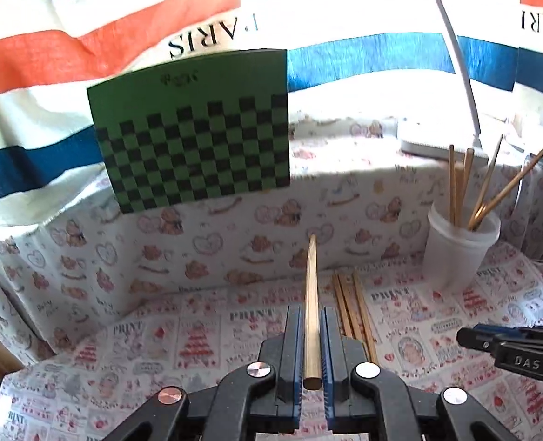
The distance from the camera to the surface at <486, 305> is 28.5cm.
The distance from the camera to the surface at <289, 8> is 30.3cm.
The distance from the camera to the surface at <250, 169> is 26.1cm.
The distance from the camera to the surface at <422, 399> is 5.7cm.
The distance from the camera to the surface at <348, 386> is 6.8cm.
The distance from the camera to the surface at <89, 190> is 31.1cm.
